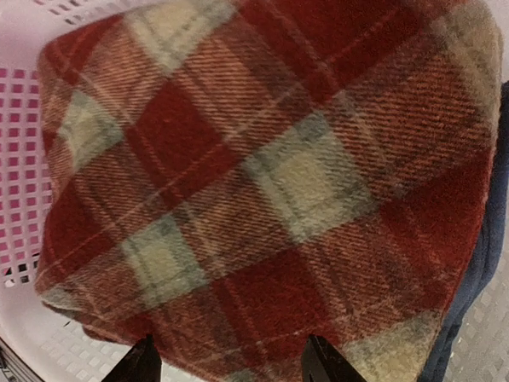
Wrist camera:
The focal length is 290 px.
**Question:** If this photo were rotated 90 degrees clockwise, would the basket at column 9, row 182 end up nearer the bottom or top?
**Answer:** Top.

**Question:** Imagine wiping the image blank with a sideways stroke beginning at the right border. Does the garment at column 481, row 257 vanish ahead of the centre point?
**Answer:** Yes.

